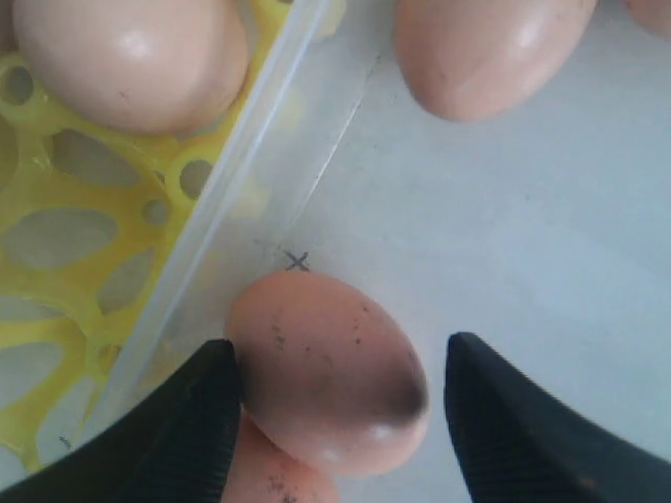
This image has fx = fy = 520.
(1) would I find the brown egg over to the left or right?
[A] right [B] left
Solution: [B]
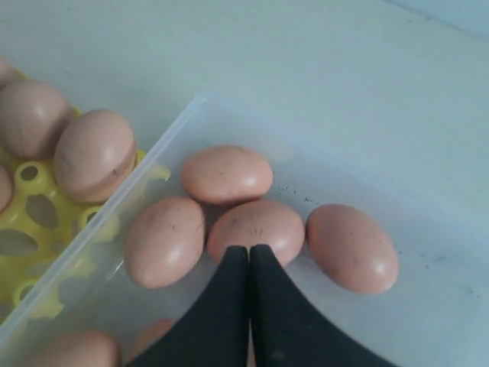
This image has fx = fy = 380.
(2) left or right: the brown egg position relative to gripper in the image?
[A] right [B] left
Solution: [A]
